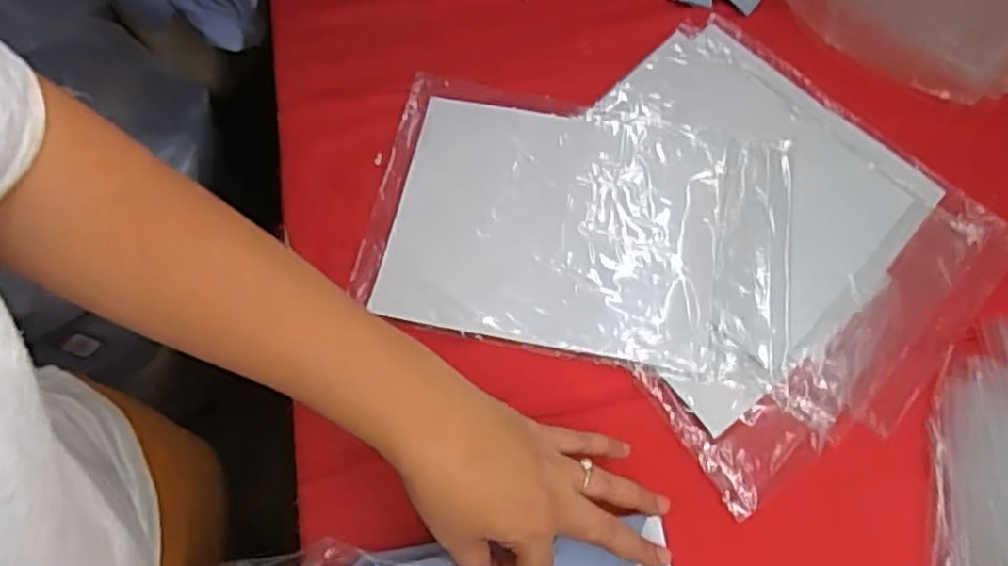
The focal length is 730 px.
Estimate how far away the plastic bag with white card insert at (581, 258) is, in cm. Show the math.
Edges: (402, 190), (790, 272)
Real size ~ 31.7 cm
Size in pixels = sqrt((790 - 402)**2 + (272 - 190)**2) = 397 px
Depth = focal length * real size / size in pixels = 730 * 31.7 / 397 = 58.3 cm
